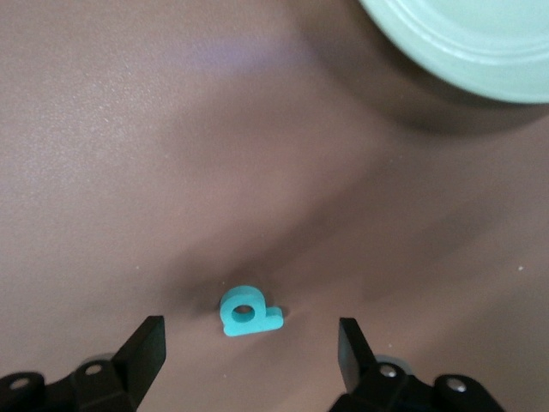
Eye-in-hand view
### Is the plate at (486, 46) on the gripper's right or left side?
Easy: right.

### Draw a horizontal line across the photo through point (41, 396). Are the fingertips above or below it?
In the photo, the fingertips are above point (41, 396).

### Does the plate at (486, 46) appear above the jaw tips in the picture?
Yes.

